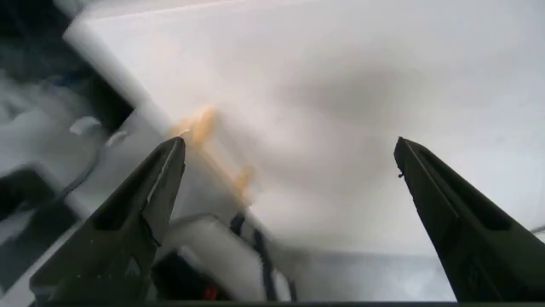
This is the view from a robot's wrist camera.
The Euclidean distance from the surface at (x=293, y=63) to the surface at (x=298, y=56) measures 6 millimetres.
Looking through the camera, the surface at (x=298, y=56) is about 176 millimetres away.
In this image, the depth of the surface at (x=293, y=63) is roughly 179 millimetres.
